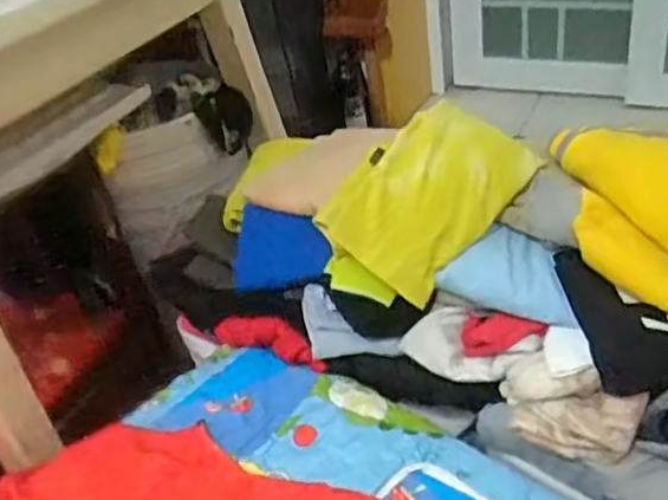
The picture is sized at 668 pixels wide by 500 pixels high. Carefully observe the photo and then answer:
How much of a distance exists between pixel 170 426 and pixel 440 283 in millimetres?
305

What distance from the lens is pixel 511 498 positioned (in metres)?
0.63

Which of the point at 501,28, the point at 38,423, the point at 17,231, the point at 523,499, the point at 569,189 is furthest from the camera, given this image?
the point at 501,28

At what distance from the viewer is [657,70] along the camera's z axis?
5.734 feet

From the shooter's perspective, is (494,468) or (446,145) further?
(446,145)

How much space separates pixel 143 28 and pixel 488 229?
0.54 metres

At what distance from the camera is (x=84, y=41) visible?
902 millimetres

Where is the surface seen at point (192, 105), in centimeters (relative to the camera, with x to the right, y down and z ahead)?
(-20.6, -21.0, 111.2)

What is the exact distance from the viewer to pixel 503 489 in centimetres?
64.0

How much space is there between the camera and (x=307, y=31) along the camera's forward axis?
5.419 ft

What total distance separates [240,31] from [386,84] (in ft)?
2.32

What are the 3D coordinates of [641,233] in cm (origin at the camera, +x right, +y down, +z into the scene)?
(29.0, -1.6, 68.1)

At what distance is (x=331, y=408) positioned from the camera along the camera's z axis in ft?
2.42

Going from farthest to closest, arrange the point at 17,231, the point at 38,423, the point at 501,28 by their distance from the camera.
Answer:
the point at 501,28
the point at 17,231
the point at 38,423

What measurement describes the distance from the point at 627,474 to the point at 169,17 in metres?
0.80

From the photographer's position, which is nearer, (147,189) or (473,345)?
(473,345)

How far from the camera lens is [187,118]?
3.651 ft

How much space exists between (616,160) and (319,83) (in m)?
1.08

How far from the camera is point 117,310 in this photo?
1112 millimetres

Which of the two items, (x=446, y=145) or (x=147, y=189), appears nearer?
(x=446, y=145)

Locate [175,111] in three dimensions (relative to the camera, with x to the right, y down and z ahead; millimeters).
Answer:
(-228, -200, 1103)

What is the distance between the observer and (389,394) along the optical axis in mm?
801

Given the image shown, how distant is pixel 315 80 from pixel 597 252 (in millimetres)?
1130
